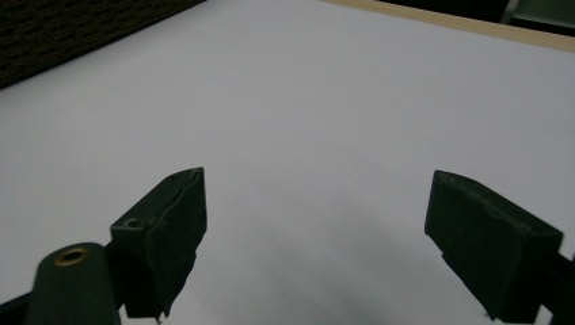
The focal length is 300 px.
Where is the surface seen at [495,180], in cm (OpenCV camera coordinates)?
(14.7, 1.2, 20.5)

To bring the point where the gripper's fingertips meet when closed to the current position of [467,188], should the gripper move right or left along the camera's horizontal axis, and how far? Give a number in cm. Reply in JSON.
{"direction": "right", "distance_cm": 4.2}

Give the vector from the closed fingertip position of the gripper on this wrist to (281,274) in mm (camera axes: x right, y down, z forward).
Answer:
(-12, 57, 60)

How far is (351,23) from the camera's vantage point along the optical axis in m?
0.382

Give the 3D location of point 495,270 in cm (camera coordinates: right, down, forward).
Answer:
(5.1, 2.6, 7.2)

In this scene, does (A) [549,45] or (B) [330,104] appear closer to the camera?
(B) [330,104]

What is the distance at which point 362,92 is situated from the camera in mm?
282

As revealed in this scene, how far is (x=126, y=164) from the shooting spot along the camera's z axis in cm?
24.3

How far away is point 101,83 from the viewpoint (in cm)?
33.1

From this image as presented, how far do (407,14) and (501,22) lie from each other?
4.254ft

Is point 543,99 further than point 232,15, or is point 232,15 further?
point 232,15

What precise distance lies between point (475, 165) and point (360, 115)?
9.7 centimetres

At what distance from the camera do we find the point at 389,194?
20.4 cm

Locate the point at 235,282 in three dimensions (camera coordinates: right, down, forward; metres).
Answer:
(-0.030, 0.070, 0.172)

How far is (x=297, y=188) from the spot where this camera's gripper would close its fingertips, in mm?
101

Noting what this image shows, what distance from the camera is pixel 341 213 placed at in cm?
19.7

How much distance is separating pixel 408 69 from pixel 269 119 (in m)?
0.158

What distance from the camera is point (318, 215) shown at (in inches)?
7.76

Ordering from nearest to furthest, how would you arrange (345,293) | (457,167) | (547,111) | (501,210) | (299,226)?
(501,210) → (345,293) → (299,226) → (457,167) → (547,111)

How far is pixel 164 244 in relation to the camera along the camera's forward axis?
0.231 feet

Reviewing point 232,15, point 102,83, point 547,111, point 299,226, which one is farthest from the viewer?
point 232,15

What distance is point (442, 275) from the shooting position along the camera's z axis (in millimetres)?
165

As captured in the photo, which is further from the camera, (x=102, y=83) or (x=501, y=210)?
(x=102, y=83)

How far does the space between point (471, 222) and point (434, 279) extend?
104 mm

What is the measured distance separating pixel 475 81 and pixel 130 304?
1.064 feet

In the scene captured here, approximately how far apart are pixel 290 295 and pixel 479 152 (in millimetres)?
176

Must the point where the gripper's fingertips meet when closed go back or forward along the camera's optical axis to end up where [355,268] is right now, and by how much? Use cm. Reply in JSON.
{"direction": "forward", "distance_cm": 5.9}
